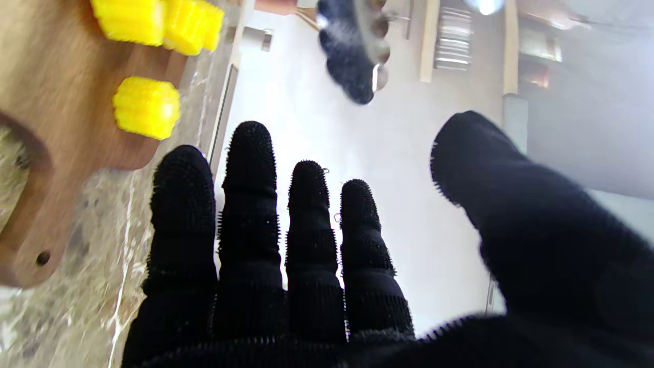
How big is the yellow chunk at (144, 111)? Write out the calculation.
Real size ≈ 4.5 cm
Opposite edges: (138, 133), (153, 80)
Size in pixels = √((153 - 138)² + (133 - 80)²) = 55 px
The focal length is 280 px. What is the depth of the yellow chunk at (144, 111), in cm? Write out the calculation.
Distance = focal length × real size / size in pixels = 280 × 4.5 / 55 = 22.9 cm
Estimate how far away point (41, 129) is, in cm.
15.9
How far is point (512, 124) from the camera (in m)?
0.639
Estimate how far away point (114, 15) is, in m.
0.175
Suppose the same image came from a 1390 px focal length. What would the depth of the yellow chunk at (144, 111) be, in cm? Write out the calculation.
Distance = focal length × real size / size in pixels = 1390 × 4.5 / 55 = 113.7 cm
